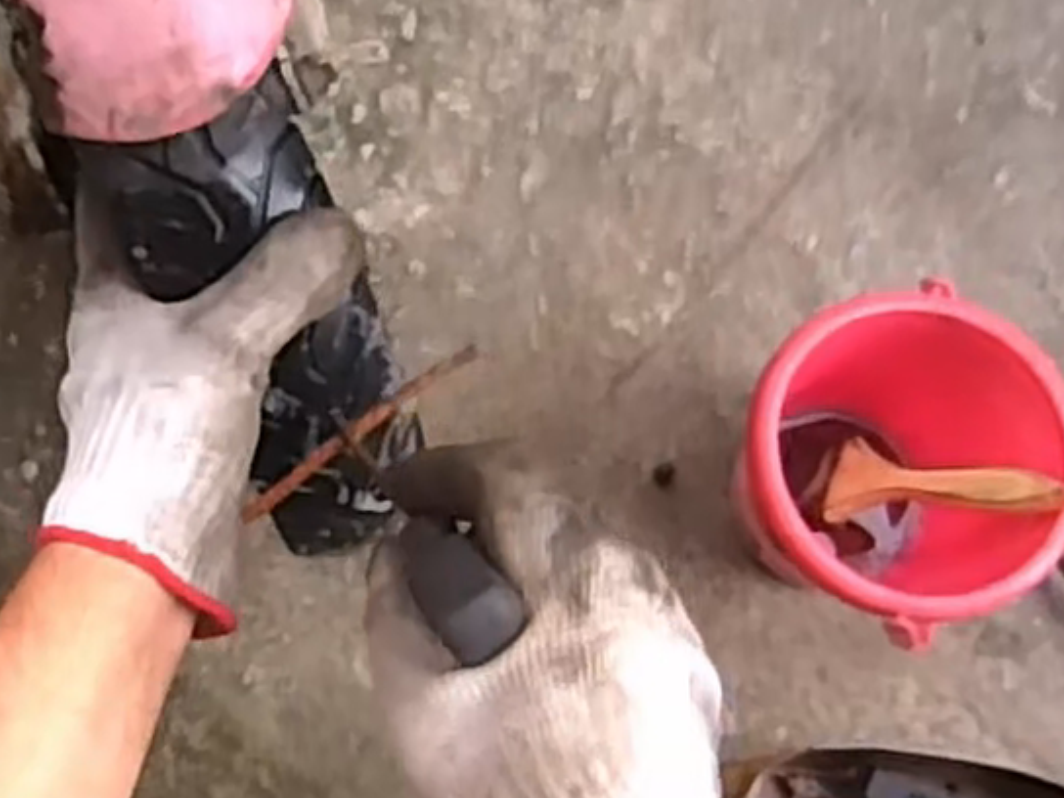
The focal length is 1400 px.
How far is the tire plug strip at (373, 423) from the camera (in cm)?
46.4
